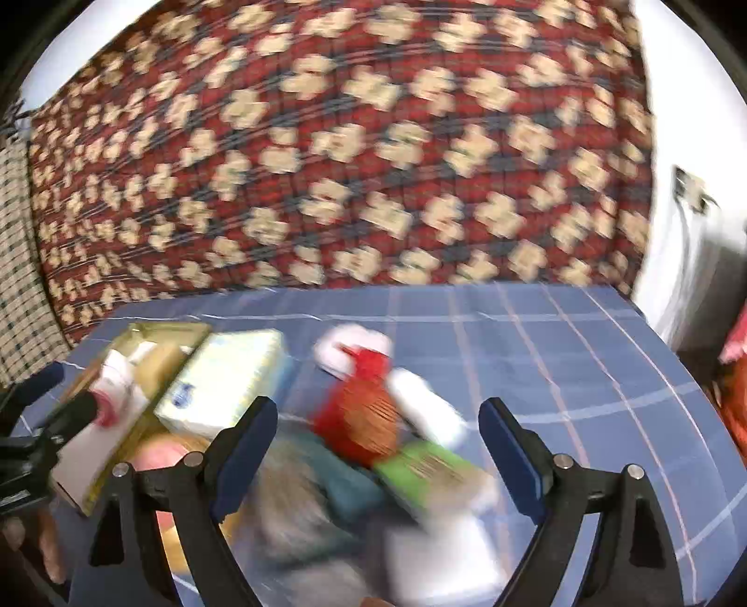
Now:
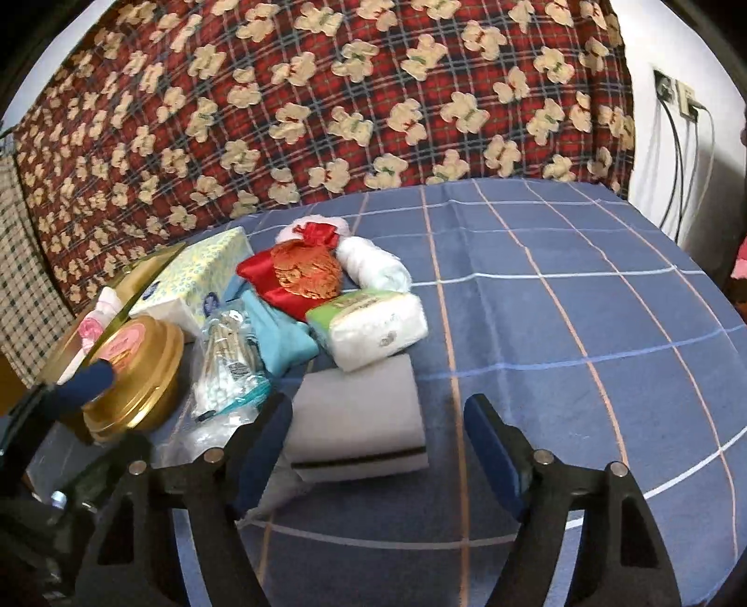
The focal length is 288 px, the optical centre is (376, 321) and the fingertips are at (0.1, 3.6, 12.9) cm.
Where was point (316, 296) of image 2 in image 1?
[383, 448]
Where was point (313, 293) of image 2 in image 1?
[380, 445]
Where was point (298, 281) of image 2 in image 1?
[365, 431]
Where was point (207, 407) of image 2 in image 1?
[291, 554]
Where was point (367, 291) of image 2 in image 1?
[434, 451]
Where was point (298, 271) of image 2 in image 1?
[364, 419]
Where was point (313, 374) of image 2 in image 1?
[396, 533]
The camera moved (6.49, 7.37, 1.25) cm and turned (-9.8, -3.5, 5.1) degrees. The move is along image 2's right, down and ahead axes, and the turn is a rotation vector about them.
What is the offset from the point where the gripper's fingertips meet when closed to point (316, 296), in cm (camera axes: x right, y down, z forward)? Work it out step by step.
Same point in image 1: (383, 448)
Lens distortion: too large to triangulate
Depth by eye ≈ 19.6 cm
Right of the camera ≈ -4.2 cm
Down from the camera ≈ -1.8 cm
Offset = (right, down, depth) - fingertips = (-4.2, -1.8, 19.6) - (0.1, 3.6, 12.9) = (-4.3, -5.4, 6.7) cm
Between the fingers? no
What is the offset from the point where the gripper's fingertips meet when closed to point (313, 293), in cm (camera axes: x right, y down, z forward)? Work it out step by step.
Same point in image 1: (380, 445)
Lens distortion: too large to triangulate
Depth by eye ≈ 19.5 cm
Right of the camera = (x - centre x) · depth / focal length = (313 - 376) · 19.5 / 288 = -4.3 cm
Down from the camera = (y - centre y) · depth / focal length = (293 - 321) · 19.5 / 288 = -1.9 cm
Offset = (right, down, depth) - fingertips = (-4.3, -1.9, 19.5) - (0.1, 3.6, 12.9) = (-4.4, -5.5, 6.6) cm
Between the fingers? no
